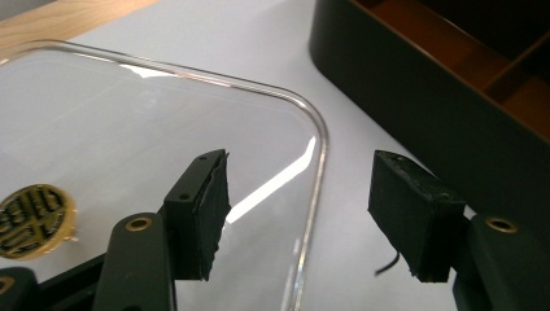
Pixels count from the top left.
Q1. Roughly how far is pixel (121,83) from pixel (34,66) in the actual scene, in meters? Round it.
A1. about 0.07 meters

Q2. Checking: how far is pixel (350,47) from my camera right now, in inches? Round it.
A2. about 7 inches

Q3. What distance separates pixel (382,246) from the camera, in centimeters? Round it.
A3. about 15 centimeters

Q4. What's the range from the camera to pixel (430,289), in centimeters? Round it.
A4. about 14 centimeters

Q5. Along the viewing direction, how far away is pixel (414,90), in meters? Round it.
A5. about 0.15 meters

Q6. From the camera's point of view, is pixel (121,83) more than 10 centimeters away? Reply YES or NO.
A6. YES

